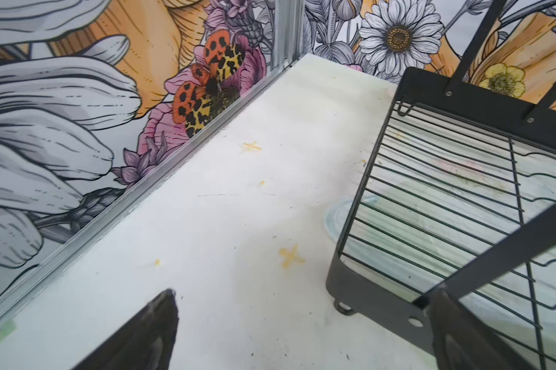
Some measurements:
1. How much should the hand move in the plane at right angles to the fingers to point right at the dish rack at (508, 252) in centimeters? No need to be exact.
8 cm to the right, 2 cm up
